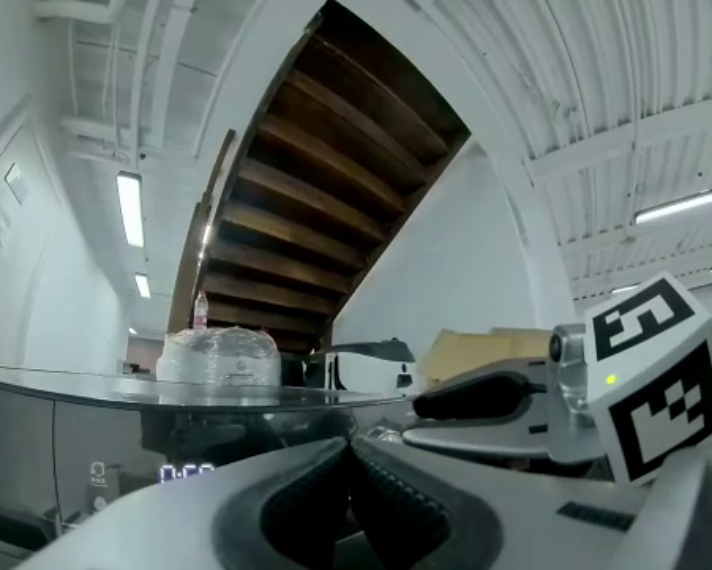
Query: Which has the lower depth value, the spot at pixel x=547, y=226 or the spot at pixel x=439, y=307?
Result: the spot at pixel x=439, y=307
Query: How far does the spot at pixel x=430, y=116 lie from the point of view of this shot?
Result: ~1.47 meters
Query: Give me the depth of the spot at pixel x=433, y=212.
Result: ~1.78 meters
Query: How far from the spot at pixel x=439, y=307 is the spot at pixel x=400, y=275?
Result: ~0.43 meters
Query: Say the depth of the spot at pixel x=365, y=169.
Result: ~1.59 meters
